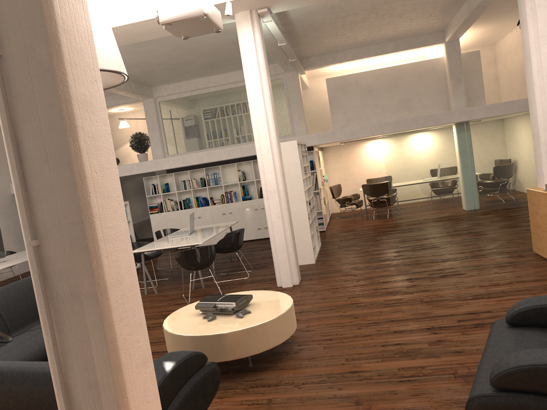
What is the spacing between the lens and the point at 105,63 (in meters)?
5.51

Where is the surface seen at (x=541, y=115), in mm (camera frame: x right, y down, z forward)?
(4397, -1466, 7760)

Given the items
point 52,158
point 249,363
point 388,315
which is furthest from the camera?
point 388,315

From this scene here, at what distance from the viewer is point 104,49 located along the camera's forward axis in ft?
18.2

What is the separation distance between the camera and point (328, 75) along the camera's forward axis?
18274mm

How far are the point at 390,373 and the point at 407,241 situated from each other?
669 cm

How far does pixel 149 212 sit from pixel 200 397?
1191 cm

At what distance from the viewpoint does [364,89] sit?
48.7 feet

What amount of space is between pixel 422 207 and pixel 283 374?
390 inches

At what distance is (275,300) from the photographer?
19.7ft

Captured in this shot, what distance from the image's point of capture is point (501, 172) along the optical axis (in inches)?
530

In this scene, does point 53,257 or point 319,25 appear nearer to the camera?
point 53,257

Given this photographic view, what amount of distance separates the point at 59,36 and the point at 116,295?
1.32 m

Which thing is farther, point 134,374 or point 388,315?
point 388,315

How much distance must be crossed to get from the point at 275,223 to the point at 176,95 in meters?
8.45

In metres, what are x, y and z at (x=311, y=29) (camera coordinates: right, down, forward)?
(0.92, -4.23, 11.42)

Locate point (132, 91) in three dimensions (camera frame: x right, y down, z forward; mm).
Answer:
(-4148, -3361, 13959)

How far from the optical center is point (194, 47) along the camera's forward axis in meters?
11.4

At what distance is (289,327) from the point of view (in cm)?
553

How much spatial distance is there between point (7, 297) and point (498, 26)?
1468 cm

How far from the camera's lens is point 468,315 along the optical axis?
19.7 feet

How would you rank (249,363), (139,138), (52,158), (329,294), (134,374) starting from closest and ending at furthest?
(52,158), (134,374), (249,363), (329,294), (139,138)
